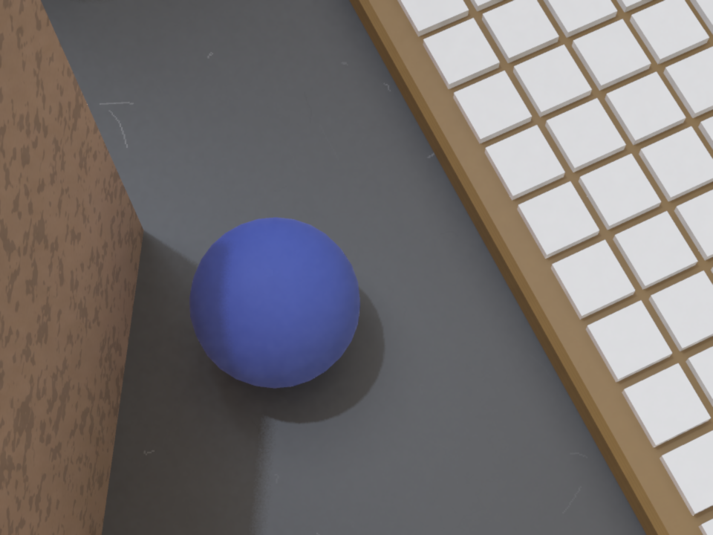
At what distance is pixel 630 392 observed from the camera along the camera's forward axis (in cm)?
32.4

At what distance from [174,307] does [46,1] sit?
10.8 cm

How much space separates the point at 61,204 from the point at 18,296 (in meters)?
0.033

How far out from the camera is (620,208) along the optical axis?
0.342 meters

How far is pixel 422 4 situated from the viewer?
36.6cm

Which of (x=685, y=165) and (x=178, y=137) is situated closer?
(x=685, y=165)

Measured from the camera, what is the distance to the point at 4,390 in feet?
0.792

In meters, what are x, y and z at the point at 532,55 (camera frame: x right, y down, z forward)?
(0.050, -0.060, 0.363)

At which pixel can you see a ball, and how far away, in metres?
[275, 302], 0.307 metres

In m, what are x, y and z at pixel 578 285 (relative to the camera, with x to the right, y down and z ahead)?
(0.058, 0.005, 0.335)

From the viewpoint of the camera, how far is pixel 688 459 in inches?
12.52

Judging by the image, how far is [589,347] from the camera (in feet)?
1.089

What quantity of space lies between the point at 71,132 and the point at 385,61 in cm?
12.3

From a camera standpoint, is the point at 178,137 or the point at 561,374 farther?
the point at 178,137

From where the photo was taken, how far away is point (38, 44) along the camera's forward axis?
0.250 metres

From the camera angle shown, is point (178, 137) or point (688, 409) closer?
point (688, 409)

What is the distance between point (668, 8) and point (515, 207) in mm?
76

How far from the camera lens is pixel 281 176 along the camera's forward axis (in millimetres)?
366
